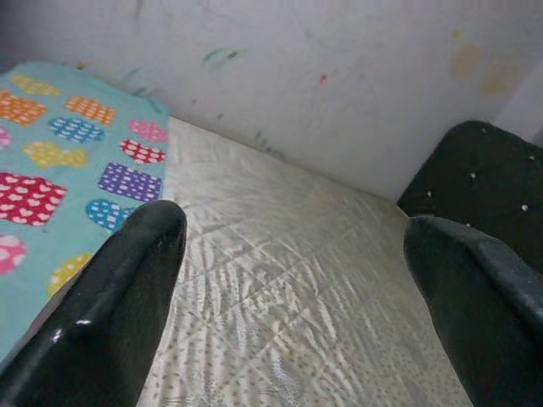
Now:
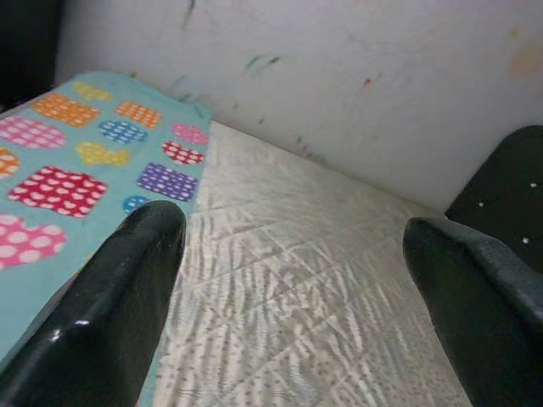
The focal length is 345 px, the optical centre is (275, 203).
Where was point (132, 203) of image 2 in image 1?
[96, 208]
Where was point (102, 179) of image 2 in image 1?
[59, 182]
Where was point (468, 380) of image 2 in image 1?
on the gripper
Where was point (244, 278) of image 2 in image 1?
[219, 278]
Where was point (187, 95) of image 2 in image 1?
[141, 89]
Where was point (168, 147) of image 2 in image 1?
[127, 145]
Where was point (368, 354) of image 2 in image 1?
[342, 342]
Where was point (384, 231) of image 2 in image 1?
[345, 223]
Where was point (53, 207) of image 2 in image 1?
[6, 215]
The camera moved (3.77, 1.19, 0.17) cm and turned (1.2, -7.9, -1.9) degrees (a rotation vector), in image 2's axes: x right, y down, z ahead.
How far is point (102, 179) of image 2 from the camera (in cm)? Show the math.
Same point in image 1: (59, 182)
Lens distortion: small
Without the rotation = (59, 182) rotated by (-1.2, 7.9, 1.9) degrees = (121, 185)
Parallax in x = 121 − 102 = 19 px
Pixels from centre = 121 − 275 = -154 px
Depth = (focal length × move right − pixels from centre × move ahead) ÷ parallax = (345 × 3.77 − (-154) × 0.17) ÷ 19 = (1300.65 − (-26.18)) ÷ 19 = 1326.83 ÷ 19 = 69.8 cm
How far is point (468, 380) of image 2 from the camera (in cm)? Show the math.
Same point in image 1: it moves with the camera, so can't triangulate
Depth ≈ 7.2 cm
